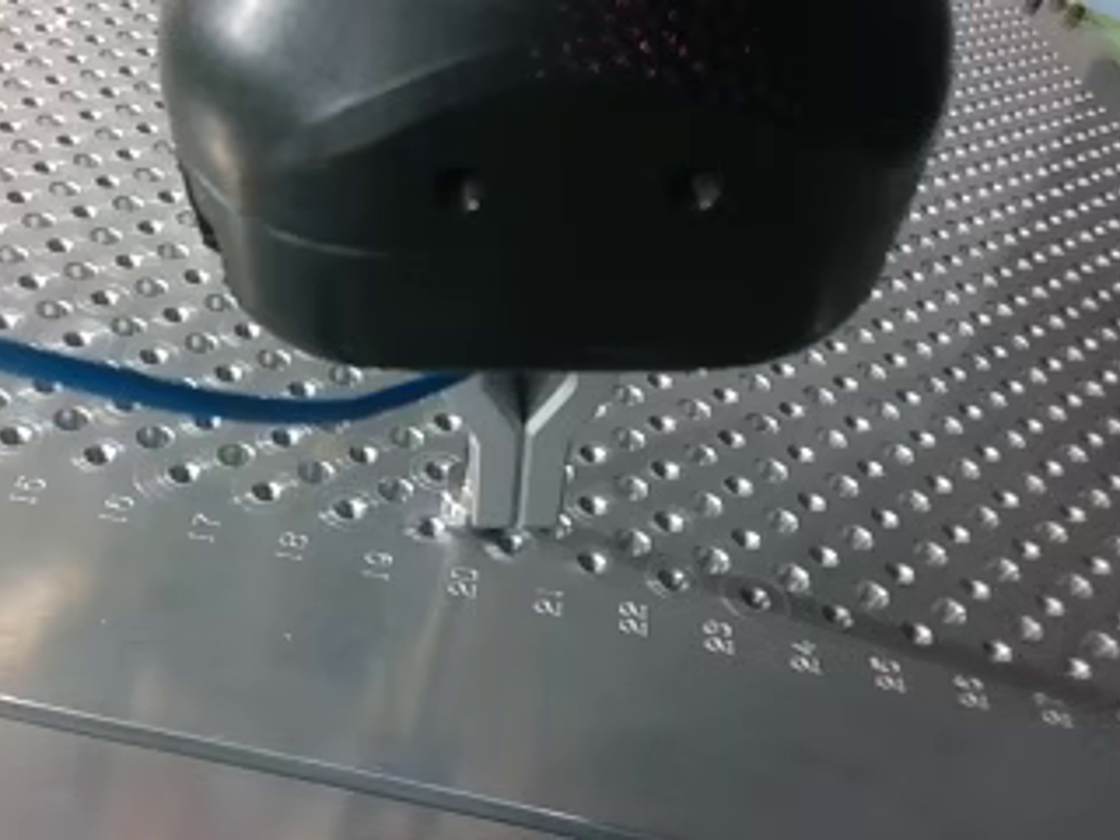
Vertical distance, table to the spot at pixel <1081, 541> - 0.0 centimeters
